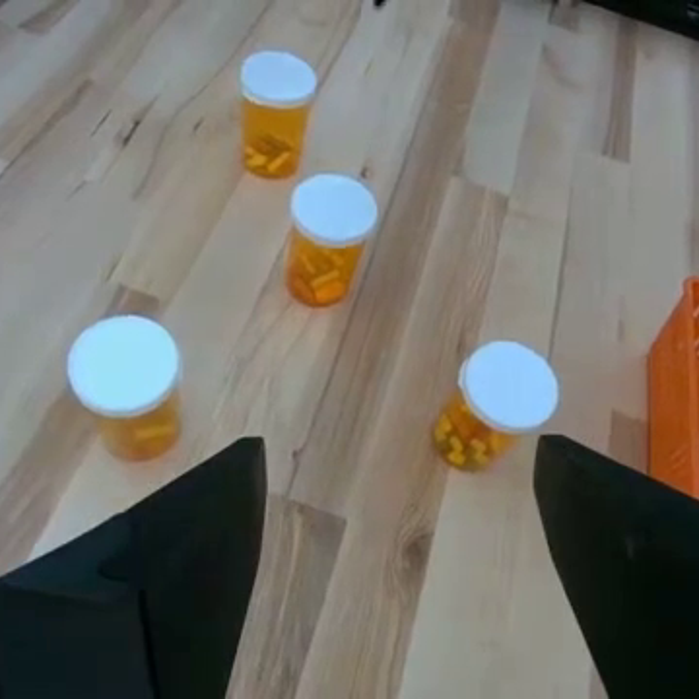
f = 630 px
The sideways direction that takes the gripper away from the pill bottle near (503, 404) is left.
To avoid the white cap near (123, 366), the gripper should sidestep right.
